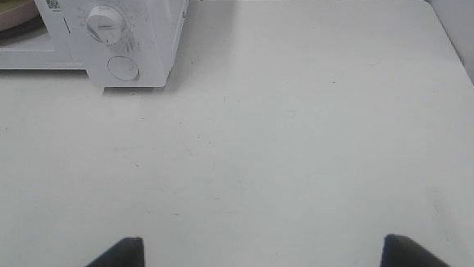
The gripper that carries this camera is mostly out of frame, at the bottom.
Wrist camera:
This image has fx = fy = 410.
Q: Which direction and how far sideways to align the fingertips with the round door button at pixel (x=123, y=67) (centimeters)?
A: Approximately 15.8 cm left.
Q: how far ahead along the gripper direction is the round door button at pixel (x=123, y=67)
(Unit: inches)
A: Something like 15.9 in.
